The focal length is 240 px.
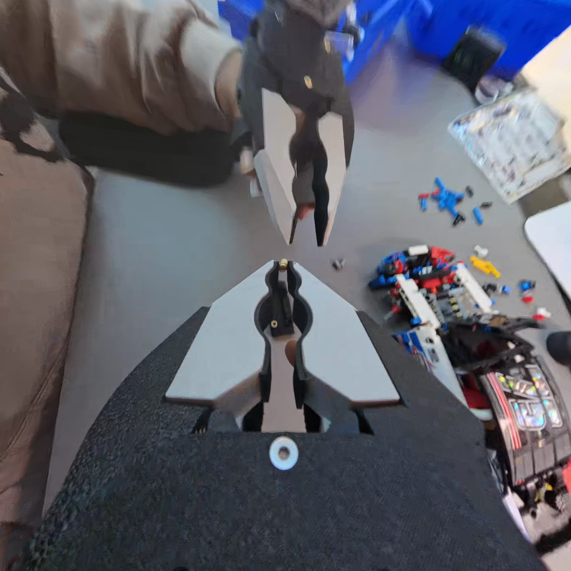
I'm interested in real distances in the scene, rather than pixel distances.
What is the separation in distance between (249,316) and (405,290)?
205 mm

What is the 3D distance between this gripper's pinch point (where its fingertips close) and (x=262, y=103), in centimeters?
10.5

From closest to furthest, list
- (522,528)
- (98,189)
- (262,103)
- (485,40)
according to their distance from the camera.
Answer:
(262,103), (522,528), (98,189), (485,40)

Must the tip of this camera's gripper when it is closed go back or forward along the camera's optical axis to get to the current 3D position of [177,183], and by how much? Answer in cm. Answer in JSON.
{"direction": "forward", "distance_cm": 12.0}

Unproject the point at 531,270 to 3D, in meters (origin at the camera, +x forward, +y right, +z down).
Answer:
(0.333, 0.341, -0.020)

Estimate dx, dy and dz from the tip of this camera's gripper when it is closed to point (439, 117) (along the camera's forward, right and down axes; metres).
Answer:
(0.251, 0.260, -0.269)

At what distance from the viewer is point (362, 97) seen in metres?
0.38

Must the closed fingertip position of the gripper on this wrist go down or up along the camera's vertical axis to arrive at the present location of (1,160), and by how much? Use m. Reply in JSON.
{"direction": "up", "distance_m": 0.072}

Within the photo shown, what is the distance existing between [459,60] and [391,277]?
18.11 inches

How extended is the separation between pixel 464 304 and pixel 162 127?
38.7cm

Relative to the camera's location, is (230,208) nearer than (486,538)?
No

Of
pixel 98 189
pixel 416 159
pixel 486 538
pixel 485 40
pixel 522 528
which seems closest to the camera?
pixel 486 538

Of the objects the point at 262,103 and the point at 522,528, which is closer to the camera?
the point at 262,103

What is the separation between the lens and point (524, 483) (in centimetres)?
18.6

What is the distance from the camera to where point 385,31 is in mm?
380

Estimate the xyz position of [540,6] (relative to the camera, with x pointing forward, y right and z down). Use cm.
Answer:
(40.3, 42.9, -47.0)

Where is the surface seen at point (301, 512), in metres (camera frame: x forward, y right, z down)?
(0.042, 0.003, 0.040)

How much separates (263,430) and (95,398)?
0.14 meters

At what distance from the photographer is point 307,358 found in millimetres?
75

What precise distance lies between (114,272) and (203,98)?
19.0 cm

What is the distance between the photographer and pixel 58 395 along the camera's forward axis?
200mm

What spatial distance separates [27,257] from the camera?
0.17m

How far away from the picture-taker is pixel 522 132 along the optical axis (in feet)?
1.31

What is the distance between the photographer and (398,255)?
0.890 ft

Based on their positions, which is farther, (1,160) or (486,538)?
(1,160)

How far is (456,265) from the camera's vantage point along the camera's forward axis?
0.27 meters

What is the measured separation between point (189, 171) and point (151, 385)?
0.866 ft
